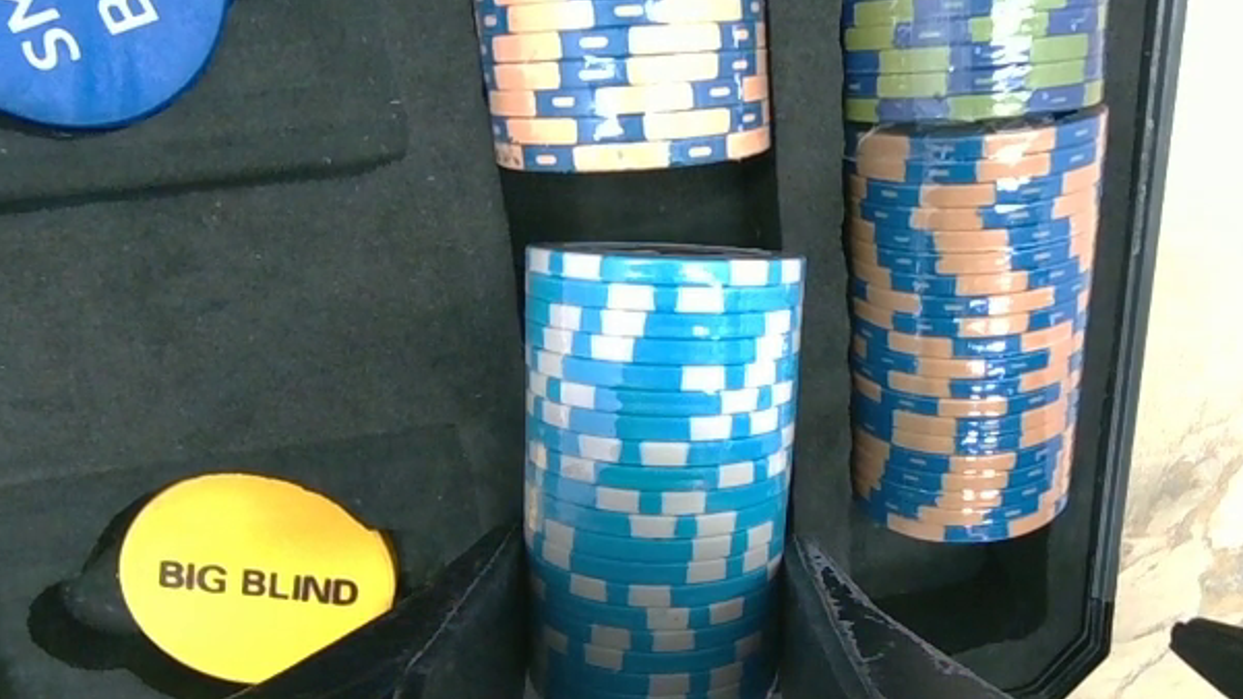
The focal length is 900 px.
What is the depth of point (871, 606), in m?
0.11
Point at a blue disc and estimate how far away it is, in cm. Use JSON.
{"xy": [54, 9], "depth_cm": 12.5}
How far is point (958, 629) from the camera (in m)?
0.19
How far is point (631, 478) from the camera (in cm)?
11.7
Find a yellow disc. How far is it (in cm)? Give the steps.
Pixel: (255, 573)
Endpoints: (141, 626), (347, 511)
Size in pixels = √((347 − 141)² + (626 − 511)²) = 236 px
Actual size ≈ 4.5 cm
Distance from the camera = focal length × actual size / size in pixels = 900 × 4.5 / 236 = 17.2 cm
